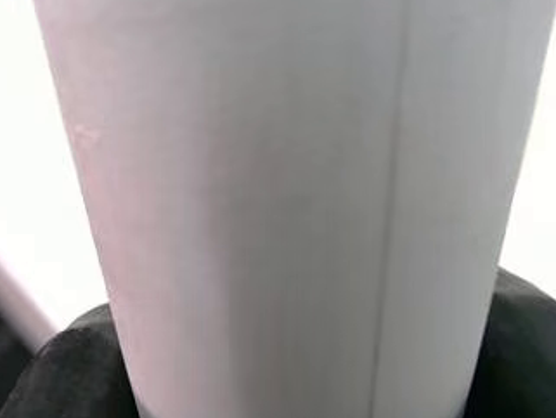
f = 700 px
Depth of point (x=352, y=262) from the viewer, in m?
around 0.054 m
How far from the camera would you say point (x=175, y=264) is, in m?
around 0.055 m
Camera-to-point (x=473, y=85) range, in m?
around 0.054 m
